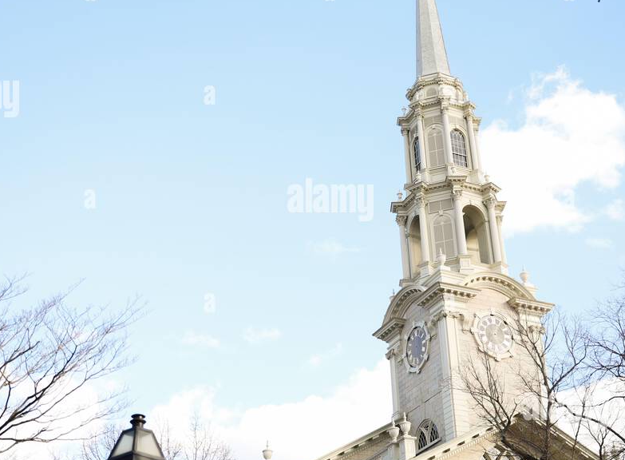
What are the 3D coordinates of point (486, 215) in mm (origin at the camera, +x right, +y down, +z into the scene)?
(9415, -803, 52434)

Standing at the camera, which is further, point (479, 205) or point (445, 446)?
point (479, 205)

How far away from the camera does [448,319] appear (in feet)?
153

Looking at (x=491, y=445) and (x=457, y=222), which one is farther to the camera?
(x=457, y=222)

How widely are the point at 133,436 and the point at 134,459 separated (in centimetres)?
31

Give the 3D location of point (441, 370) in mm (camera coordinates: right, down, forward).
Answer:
(6150, 6728, 46345)

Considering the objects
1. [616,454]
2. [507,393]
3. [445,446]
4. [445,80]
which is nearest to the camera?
[616,454]

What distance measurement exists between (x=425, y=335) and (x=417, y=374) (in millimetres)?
2078

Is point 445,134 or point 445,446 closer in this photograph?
point 445,446

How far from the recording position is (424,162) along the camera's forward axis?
54577 mm

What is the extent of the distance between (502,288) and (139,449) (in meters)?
40.4

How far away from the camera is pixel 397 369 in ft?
167

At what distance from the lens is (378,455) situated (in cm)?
4213

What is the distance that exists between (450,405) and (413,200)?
1317 centimetres

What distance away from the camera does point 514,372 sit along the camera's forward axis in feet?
149

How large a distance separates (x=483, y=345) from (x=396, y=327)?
19.7 feet

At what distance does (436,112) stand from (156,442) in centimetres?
4754

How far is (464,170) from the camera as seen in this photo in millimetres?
53846

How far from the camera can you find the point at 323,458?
42.1m

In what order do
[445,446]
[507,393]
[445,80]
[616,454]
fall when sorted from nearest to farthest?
1. [616,454]
2. [445,446]
3. [507,393]
4. [445,80]

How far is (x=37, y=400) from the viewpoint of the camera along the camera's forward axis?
17.9 metres

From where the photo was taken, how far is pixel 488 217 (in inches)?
2057

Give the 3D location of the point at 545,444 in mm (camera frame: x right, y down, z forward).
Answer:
(6045, 5552, 25070)
